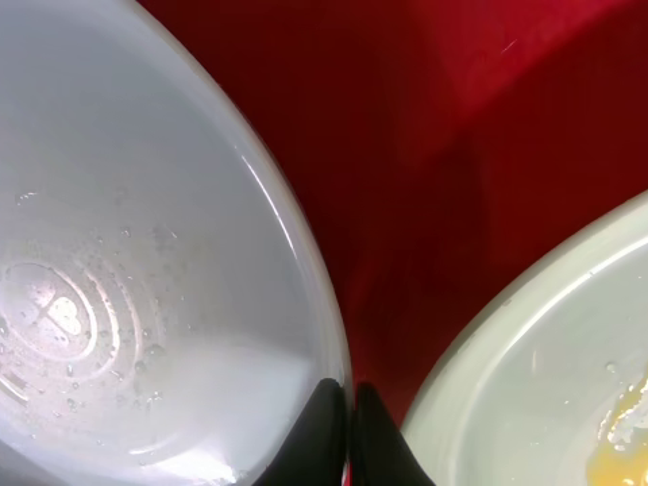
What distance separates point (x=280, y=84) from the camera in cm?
about 9.1 centimetres
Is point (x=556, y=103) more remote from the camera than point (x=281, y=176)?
nope
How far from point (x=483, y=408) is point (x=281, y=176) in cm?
about 7.0 centimetres
